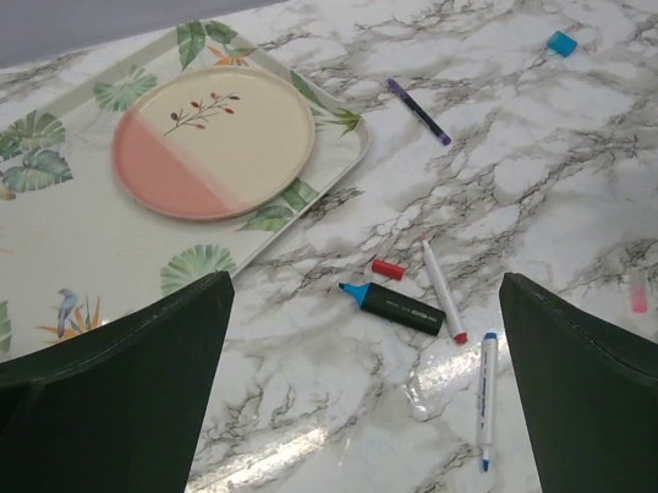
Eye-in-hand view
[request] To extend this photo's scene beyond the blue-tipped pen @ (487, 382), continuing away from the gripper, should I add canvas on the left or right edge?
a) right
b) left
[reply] a) right
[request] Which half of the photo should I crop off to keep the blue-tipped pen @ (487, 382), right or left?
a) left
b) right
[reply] a) left
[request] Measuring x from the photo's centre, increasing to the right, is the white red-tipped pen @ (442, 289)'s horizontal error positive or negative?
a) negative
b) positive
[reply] b) positive
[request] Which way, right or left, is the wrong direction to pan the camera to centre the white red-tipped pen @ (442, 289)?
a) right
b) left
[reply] b) left
